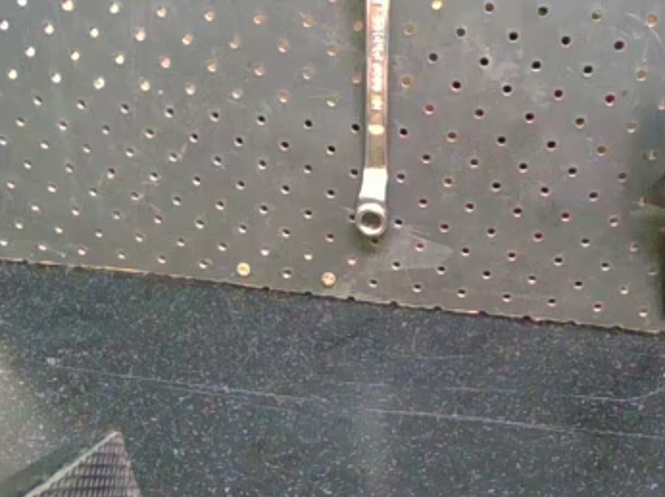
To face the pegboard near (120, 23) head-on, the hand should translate 17.5 cm to the left and 2.8 cm up.
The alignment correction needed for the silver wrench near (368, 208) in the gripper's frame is 4.2 cm to the left and 6.4 cm down.
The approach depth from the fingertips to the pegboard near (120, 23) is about 26.4 cm.
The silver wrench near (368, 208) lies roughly 24.9 cm from the fingertips.
